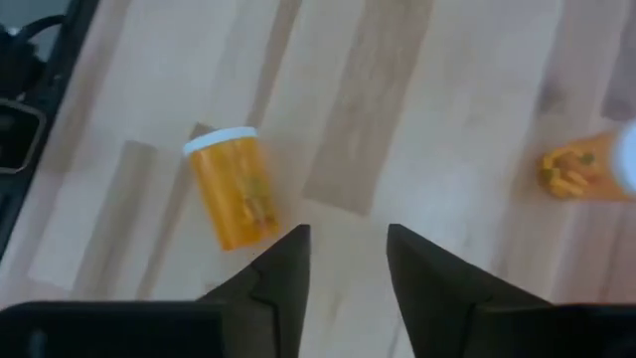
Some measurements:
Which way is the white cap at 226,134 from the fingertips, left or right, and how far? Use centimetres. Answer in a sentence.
The left-right offset of the white cap at 226,134 with respect to the end effector is 6.4 cm left.
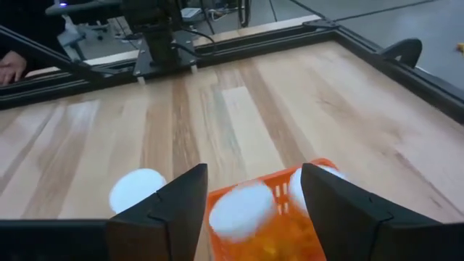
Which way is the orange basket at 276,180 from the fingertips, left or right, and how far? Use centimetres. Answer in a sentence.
The left-right offset of the orange basket at 276,180 with respect to the end effector is 2.6 cm right.
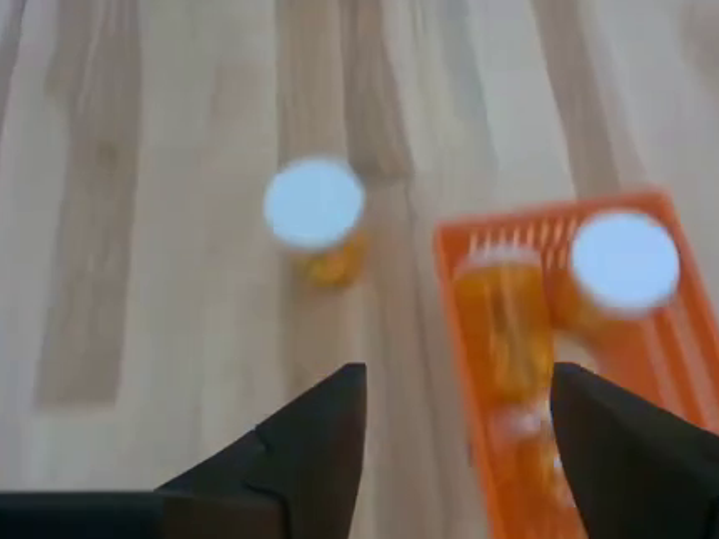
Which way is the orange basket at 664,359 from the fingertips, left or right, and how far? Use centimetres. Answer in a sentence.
The left-right offset of the orange basket at 664,359 with respect to the end effector is 11.1 cm right.
